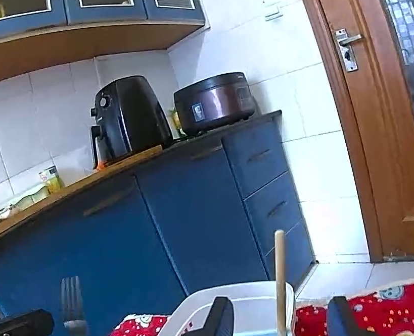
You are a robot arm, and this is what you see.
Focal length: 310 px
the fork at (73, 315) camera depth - 0.21 metres
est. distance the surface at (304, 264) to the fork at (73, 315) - 1.34 metres
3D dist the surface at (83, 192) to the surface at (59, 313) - 0.27 metres
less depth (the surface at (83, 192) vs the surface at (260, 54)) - the surface at (83, 192)
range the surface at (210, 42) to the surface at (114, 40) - 0.48 metres
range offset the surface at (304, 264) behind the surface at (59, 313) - 0.80 metres
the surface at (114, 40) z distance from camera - 1.23 metres
